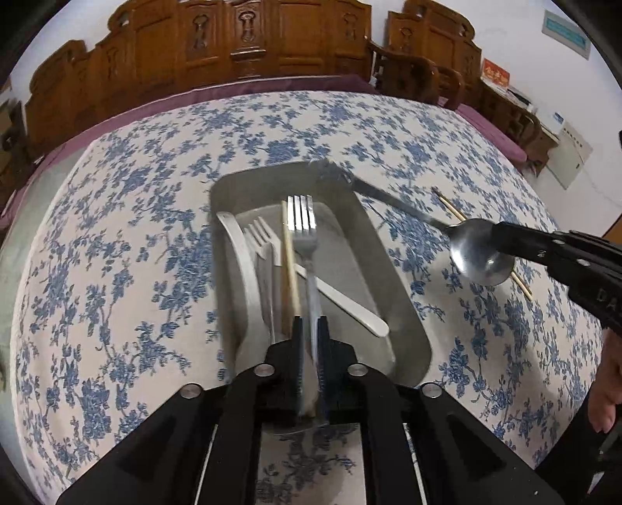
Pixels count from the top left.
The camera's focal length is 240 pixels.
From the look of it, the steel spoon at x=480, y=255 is 5.1 inches from the camera.
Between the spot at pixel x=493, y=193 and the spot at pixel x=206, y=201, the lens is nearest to the spot at pixel x=206, y=201.
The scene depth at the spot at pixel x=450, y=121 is 19.1 inches.
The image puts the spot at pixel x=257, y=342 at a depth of 6.4 inches.
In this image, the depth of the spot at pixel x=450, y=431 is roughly 1.8 inches.
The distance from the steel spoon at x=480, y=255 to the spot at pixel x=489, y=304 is 5.0 inches.
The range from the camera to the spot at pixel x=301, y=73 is 34.2 inches.
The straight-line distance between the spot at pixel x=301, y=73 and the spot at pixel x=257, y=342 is 47.0 inches.
